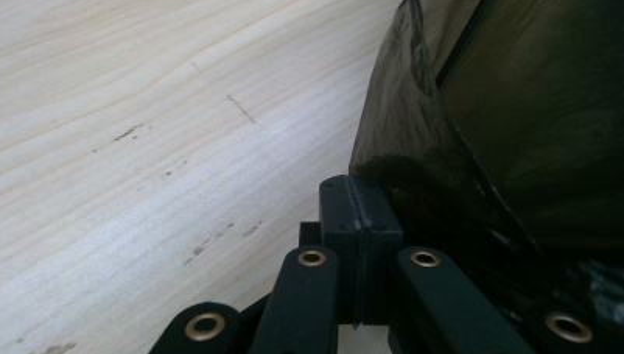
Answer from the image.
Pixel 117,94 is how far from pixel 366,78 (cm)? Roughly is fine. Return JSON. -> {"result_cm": 11}
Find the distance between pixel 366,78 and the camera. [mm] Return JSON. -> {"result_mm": 169}
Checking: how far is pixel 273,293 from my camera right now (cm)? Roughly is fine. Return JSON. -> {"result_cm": 6}
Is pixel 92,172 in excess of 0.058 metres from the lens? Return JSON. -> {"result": true}
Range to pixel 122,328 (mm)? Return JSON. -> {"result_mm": 105}
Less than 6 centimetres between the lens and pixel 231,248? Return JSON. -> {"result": false}
